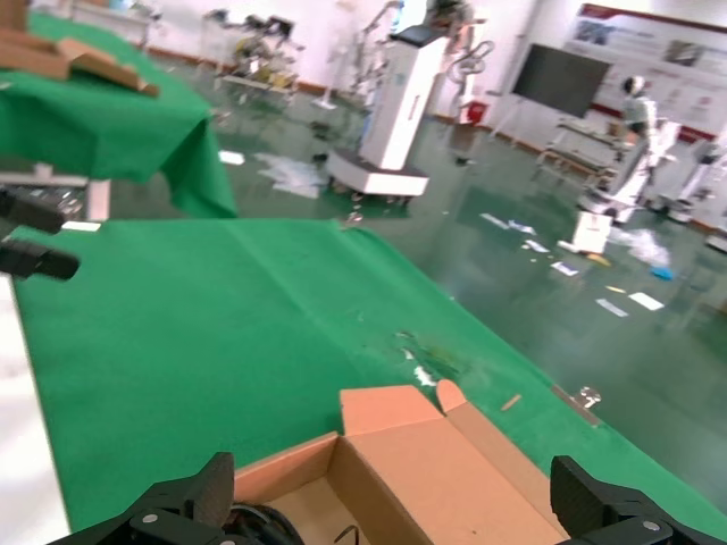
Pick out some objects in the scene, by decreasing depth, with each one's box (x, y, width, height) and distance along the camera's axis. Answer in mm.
- black monitor screen: [512, 44, 98, 74], 5525 mm
- white mobile robot: [650, 141, 77, 83], 4789 mm
- white mobile robot: [578, 76, 102, 148], 4535 mm
- clear plastic bag: [608, 227, 62, 41], 4229 mm
- blue plastic object: [651, 267, 23, 13], 3716 mm
- clear plastic bag: [254, 153, 71, 46], 3151 mm
- white paper sheet: [629, 293, 36, 18], 3123 mm
- white paper sheet: [219, 151, 25, 15], 3122 mm
- white mobile robot: [326, 25, 122, 178], 2946 mm
- open cardboard box: [0, 0, 159, 97], 1052 mm
- open cardboard box: [235, 380, 333, 165], 377 mm

